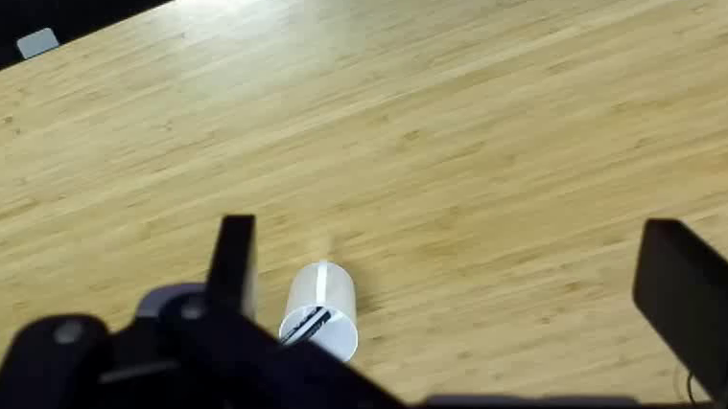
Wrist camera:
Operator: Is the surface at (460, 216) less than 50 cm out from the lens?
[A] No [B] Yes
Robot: [A] No
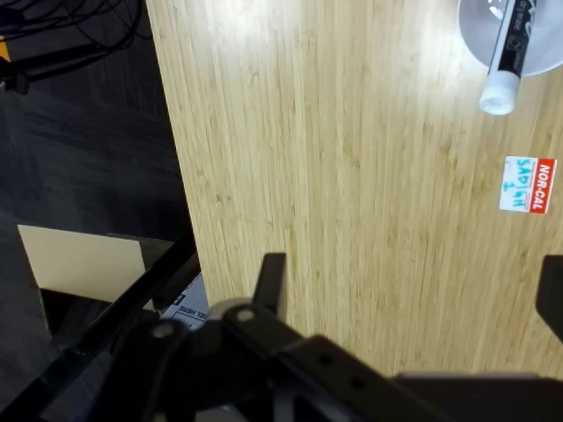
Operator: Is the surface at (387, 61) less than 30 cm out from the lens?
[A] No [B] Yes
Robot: [A] No
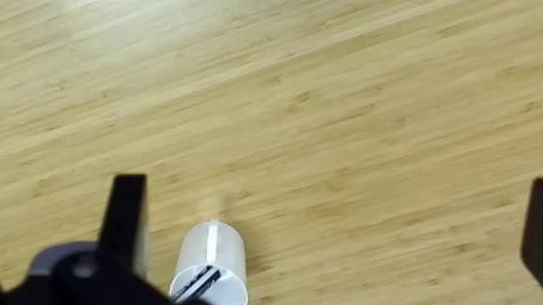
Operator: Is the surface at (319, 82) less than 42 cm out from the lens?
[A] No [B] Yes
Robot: [A] No
